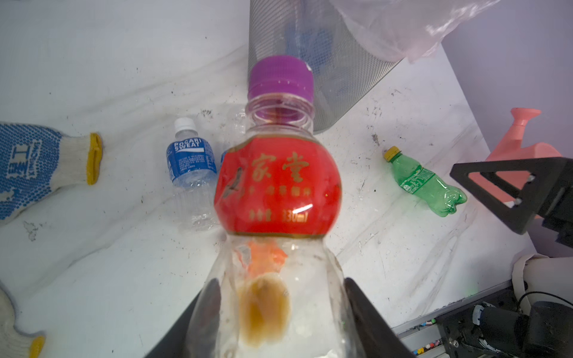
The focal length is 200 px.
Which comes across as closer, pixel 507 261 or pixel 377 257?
pixel 377 257

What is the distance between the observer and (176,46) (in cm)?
39.2

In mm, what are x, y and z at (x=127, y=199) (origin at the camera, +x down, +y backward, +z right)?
(33, -300, -229)

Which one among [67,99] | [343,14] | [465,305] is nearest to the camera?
[343,14]

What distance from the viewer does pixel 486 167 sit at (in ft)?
0.667

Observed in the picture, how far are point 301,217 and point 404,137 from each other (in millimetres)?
503

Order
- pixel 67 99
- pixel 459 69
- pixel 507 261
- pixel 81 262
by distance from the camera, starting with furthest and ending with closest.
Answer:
1. pixel 459 69
2. pixel 507 261
3. pixel 67 99
4. pixel 81 262

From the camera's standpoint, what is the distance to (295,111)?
8.8cm

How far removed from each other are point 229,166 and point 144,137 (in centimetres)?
33.1

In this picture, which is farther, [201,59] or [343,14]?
[201,59]

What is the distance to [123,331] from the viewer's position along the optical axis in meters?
0.257

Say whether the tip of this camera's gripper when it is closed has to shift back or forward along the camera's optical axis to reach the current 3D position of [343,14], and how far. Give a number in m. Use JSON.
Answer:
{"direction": "forward", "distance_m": 0.084}

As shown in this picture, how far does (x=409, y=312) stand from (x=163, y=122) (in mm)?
527

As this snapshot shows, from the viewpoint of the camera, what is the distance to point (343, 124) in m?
0.439

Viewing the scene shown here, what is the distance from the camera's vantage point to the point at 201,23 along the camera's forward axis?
422 millimetres

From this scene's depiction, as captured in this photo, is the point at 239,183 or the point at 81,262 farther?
the point at 81,262

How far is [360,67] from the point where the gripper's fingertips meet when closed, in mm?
242

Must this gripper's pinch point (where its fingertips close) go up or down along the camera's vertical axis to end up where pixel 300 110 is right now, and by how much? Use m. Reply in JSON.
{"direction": "up", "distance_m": 0.078}

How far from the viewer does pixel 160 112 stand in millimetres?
348

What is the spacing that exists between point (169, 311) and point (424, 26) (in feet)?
1.344

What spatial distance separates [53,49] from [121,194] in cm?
26.8

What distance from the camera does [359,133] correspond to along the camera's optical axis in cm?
44.2

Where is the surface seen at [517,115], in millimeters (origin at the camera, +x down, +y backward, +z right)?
(-118, -423, 496)

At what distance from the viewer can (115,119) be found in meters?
0.328

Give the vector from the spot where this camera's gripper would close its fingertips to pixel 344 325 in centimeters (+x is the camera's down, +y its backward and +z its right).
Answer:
(-0.6, 2.9, 2.1)

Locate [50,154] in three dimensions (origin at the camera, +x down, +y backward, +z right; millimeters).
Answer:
(-28, -288, -331)

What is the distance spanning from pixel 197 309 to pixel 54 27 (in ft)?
1.759
